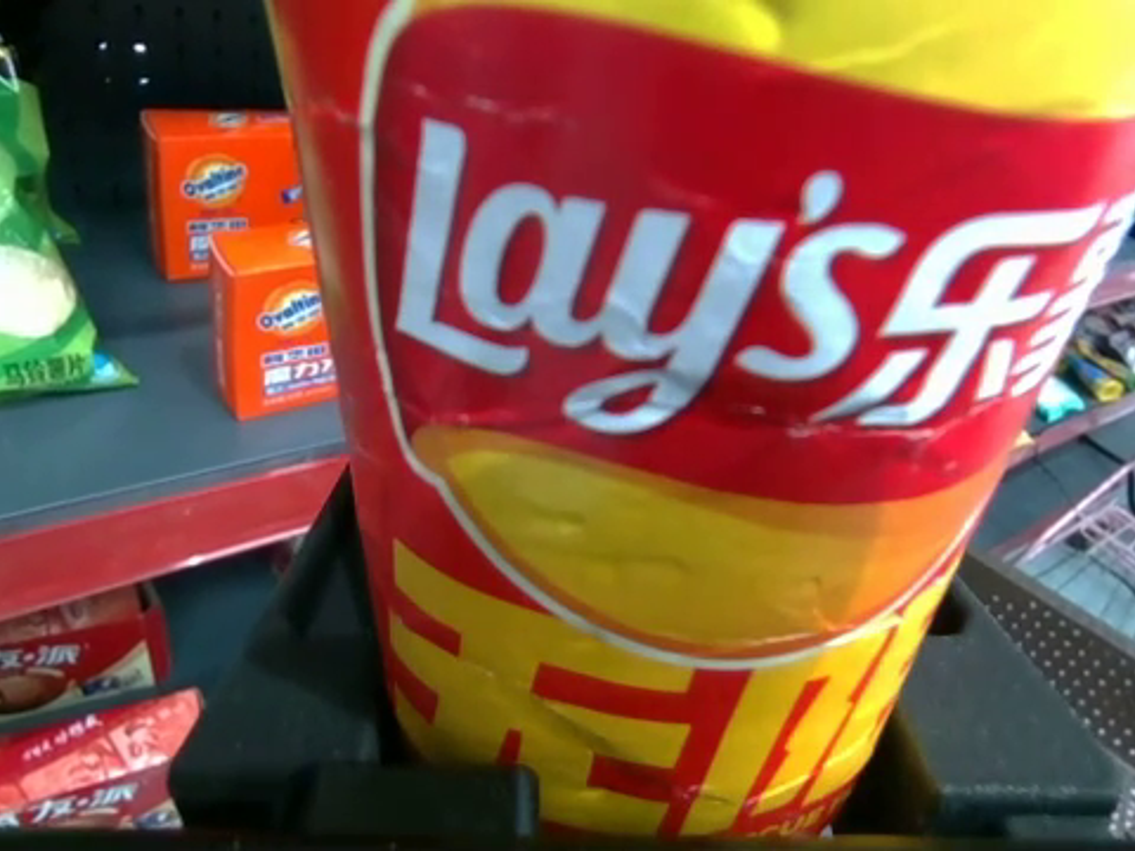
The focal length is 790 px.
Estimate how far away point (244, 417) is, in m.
0.438
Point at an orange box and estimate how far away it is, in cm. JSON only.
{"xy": [277, 377], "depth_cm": 43.2}
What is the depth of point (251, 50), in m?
0.534
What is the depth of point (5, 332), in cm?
37.9
